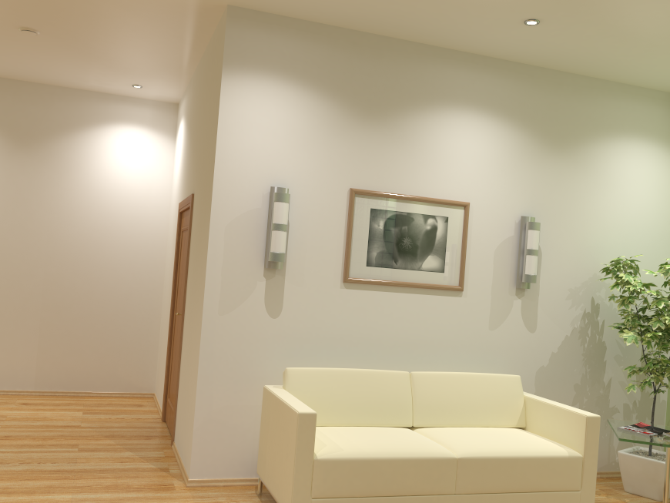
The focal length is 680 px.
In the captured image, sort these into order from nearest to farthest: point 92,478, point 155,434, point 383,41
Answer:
point 92,478
point 383,41
point 155,434

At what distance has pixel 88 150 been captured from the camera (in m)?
7.49

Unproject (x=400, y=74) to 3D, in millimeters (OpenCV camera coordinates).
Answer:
(492, -1340, 5206)

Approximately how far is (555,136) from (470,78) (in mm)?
887

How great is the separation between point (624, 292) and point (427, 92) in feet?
7.52

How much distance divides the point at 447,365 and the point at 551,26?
2.57 meters

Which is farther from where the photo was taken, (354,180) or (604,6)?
(354,180)

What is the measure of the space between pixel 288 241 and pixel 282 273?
0.24m

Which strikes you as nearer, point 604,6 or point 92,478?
point 604,6

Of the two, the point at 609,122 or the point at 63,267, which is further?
the point at 63,267

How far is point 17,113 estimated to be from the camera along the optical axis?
7.26m

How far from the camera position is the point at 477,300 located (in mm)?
5399

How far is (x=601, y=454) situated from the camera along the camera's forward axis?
18.9 feet

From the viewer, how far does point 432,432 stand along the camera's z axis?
15.2ft

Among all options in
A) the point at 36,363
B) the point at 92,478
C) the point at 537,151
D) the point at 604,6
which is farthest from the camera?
the point at 36,363

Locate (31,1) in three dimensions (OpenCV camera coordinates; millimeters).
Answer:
(-2218, -1825, 5004)

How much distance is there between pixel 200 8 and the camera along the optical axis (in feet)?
16.0

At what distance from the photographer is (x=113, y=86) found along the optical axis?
7.25 meters

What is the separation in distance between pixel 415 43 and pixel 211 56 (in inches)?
62.7

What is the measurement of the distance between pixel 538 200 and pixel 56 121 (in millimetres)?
5104

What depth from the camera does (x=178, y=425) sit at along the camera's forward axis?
17.9ft

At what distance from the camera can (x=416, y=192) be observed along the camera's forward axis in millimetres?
5237

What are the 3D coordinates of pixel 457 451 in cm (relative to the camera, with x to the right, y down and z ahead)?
(76, 124, 421)
